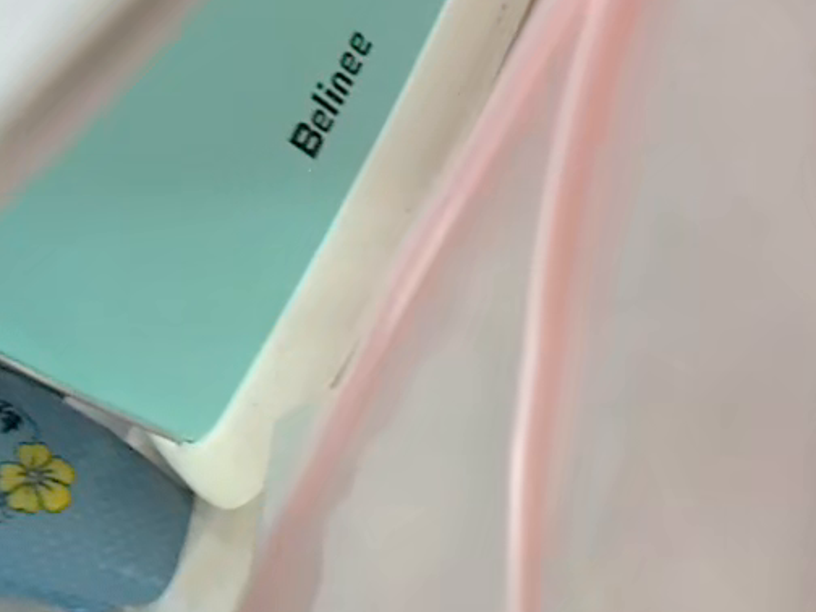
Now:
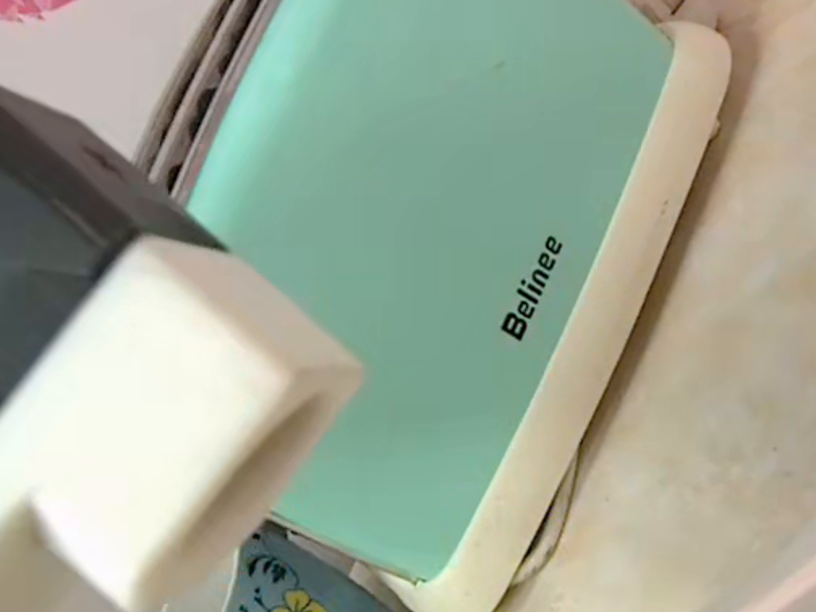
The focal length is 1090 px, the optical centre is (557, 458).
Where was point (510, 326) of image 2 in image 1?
[302, 139]
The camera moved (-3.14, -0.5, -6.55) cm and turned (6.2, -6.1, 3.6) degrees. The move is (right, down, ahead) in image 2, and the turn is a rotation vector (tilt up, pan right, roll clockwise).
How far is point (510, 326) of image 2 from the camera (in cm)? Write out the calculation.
Match in image 1: (302, 139)
Lens distortion: small, but non-square pixels can throw off triangulation
Depth ≈ 44.9 cm
